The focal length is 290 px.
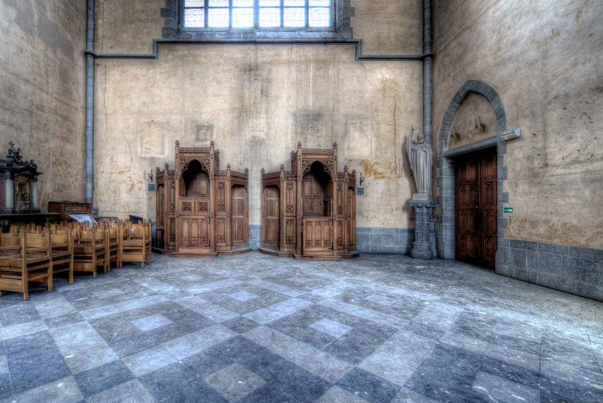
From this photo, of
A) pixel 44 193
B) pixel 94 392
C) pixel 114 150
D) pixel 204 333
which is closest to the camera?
pixel 94 392

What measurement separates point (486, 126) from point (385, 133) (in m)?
2.91

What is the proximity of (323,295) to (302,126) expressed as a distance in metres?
6.81

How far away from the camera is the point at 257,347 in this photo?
9.72 feet

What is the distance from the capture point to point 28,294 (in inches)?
149

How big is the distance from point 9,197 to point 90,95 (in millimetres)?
5168

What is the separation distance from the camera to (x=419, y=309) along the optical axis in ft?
15.2

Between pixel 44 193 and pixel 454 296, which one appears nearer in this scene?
pixel 454 296

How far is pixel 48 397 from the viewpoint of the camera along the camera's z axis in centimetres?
183

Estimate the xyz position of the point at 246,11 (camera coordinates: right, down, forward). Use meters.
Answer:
(-2.27, -7.20, 10.66)

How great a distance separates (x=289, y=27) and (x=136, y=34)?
18.3 feet

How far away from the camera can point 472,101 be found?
29.2 feet

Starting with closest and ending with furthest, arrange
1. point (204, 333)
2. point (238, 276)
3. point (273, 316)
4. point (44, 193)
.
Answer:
1. point (204, 333)
2. point (273, 316)
3. point (238, 276)
4. point (44, 193)

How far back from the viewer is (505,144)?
7638 mm

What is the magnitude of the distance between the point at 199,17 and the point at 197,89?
316 cm

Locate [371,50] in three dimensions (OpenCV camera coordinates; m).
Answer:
(2.17, -5.26, 10.71)

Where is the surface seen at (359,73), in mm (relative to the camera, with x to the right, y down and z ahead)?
(1760, -4474, 10636)

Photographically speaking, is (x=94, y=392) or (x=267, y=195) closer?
(x=94, y=392)

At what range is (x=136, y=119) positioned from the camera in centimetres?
924

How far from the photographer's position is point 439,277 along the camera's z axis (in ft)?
22.8

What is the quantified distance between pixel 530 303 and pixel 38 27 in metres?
12.7

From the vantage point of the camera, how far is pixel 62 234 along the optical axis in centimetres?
462

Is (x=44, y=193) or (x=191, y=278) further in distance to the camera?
(x=44, y=193)
